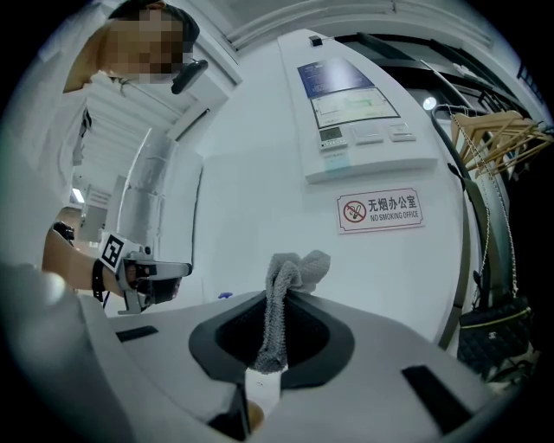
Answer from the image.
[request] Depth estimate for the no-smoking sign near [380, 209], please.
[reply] Its depth is about 31.6 cm.
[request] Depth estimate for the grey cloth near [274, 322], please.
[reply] Its depth is about 8.7 cm.
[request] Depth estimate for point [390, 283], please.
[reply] Its depth is about 26.7 cm.
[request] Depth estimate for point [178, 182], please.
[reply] Its depth is about 57.8 cm.
